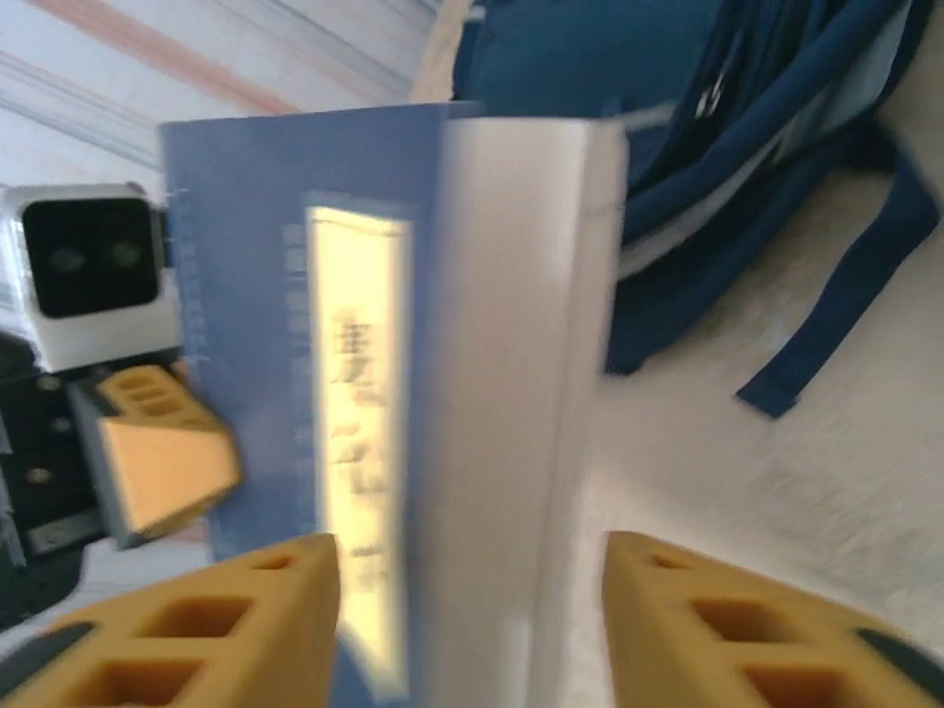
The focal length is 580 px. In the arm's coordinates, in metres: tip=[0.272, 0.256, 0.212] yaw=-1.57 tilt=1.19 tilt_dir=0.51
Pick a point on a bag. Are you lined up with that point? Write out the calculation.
Bag: at (742, 99)
Where the gripper would land, going straight down: (493, 562)
Error right in the image ≈ 0.014 m
Error up in the image ≈ 0.204 m
Image right, in the arm's axes = (cos(yaw), sin(yaw)) = (cos(-1.57), sin(-1.57)) = (0.001, -1.000)
Image up, in the arm's axes = (-sin(yaw), cos(yaw)) = (1.000, 0.001)
Move = error right * image right + error up * image up = 0.014 * (0.001, -1.000) + 0.204 * (1.000, 0.001) = (0.204, -0.014) m
Goal = tip + move = (0.272, 0.256) + (0.204, -0.014) = (0.476, 0.242) m
Distance to move = sqrt(0.204^2 + (-0.014)^2) = 0.204 m
Lined up (within 0.02 m)? 0.204 >= 0.02, so no
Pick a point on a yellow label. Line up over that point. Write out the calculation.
Yellow label: at (359, 251)
Where the gripper would land, going straight down: (493, 562)
Error right in the image ≈ 0.000 m
Error up in the image ≈ 0.048 m
Image right, in the arm's axes = (cos(yaw), sin(yaw)) = (cos(-1.57), sin(-1.57)) = (0.001, -1.000)
Image up, in the arm's axes = (-sin(yaw), cos(yaw)) = (1.000, 0.001)
Move = error right * image right + error up * image up = 0.000 * (0.001, -1.000) + 0.048 * (1.000, 0.001) = (0.048, 0.000) m
Goal = tip + move = (0.272, 0.256) + (0.048, 0.000) = (0.320, 0.256) m
Distance to move = sqrt(0.048^2 + 0.000^2) = 0.048 m
Lined up before the move (within 0.02 m)? 0.048 >= 0.02, so no
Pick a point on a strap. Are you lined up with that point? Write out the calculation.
Strap: at (909, 214)
Where the gripper would land, going straight down: (493, 562)
Error right in the image ≈ 0.045 m
Error up in the image ≈ 0.146 m
Image right, in the arm's axes = (cos(yaw), sin(yaw)) = (cos(-1.57), sin(-1.57)) = (0.001, -1.000)
Image up, in the arm's axes = (-sin(yaw), cos(yaw)) = (1.000, 0.001)
Move = error right * image right + error up * image up = 0.045 * (0.001, -1.000) + 0.146 * (1.000, 0.001) = (0.146, -0.045) m
Goal = tip + move = (0.272, 0.256) + (0.146, -0.045) = (0.418, 0.211) m
Distance to move = sqrt(0.146^2 + (-0.045)^2) = 0.153 m
Lined up (within 0.02 m)? 0.153 >= 0.02, so no
